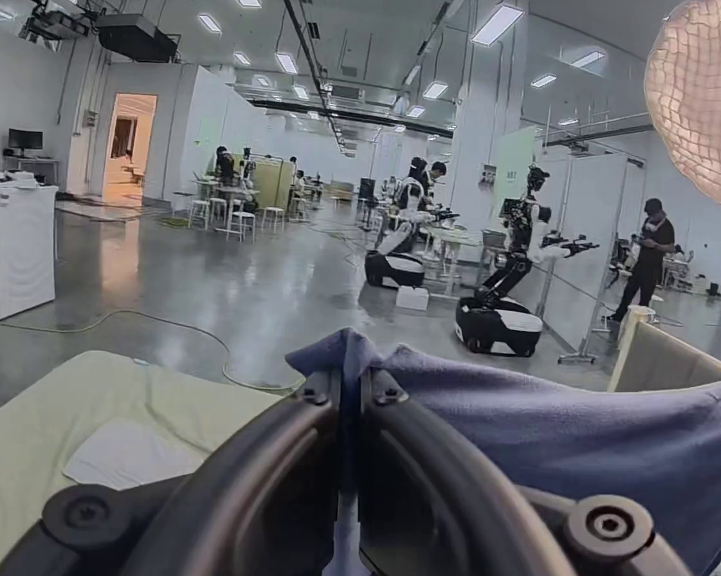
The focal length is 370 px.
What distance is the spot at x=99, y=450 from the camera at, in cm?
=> 64.9
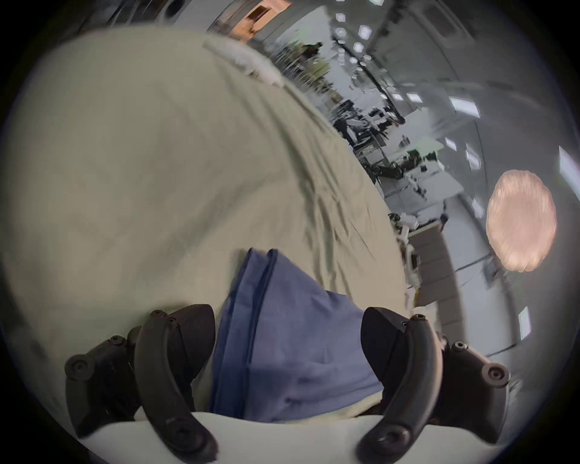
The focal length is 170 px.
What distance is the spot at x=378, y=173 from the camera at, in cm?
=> 255.4
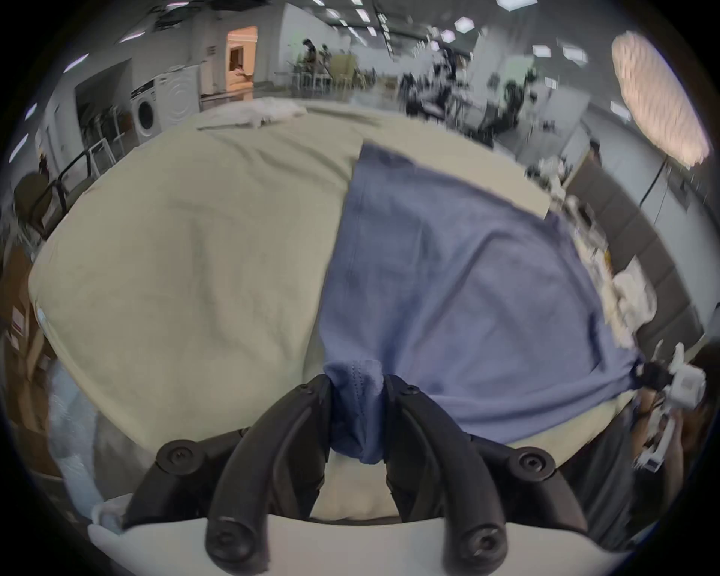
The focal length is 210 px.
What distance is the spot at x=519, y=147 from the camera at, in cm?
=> 234.1
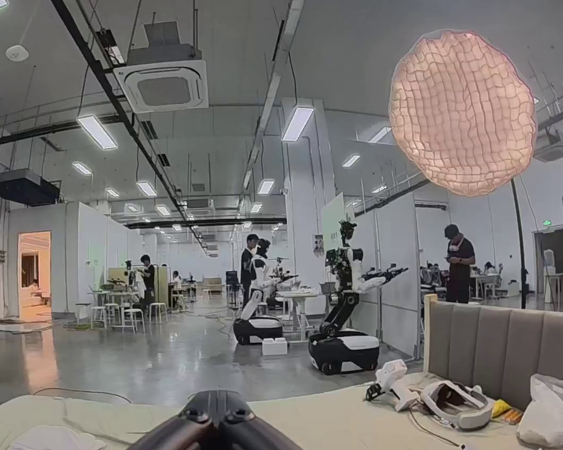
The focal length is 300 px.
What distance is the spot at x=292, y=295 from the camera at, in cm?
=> 411.6
